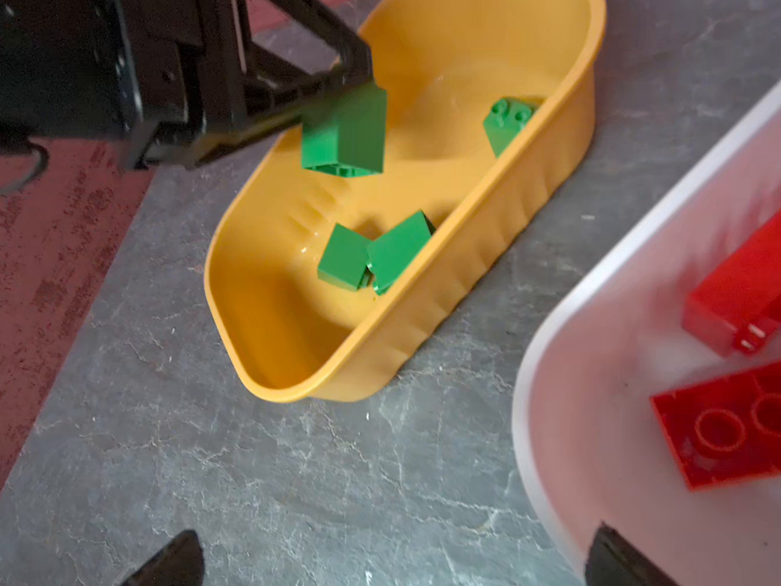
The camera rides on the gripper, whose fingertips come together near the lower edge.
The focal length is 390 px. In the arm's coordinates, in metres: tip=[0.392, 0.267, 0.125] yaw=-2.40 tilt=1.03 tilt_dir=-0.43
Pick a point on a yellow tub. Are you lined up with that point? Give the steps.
Yellow tub: at (463, 48)
Where the gripper would land if lowered straight down: (517, 543)
Gap right in the picture: about 0.016 m (measured in the arm's xy plane; from this camera angle, the point appears left of the landing spot)
Gap up in the picture: about 0.278 m
Picture right, in the arm's axes = (cos(yaw), sin(yaw)) = (cos(-2.40), sin(-2.40)) = (-0.737, -0.675)
Picture up, in the arm's axes = (-sin(yaw), cos(yaw)) = (0.675, -0.737)
Move = gap right * picture right + gap up * picture up = 0.016 * (-0.737, -0.675) + 0.278 * (0.675, -0.737) = (0.176, -0.216) m
New position = tip + move = (0.392, 0.267) + (0.176, -0.216) = (0.568, 0.051) m
Length of the move = sqrt(0.176^2 + (-0.216)^2) = 0.279 m
Lined up (within 0.02 m)? 0.279 >= 0.02, so no
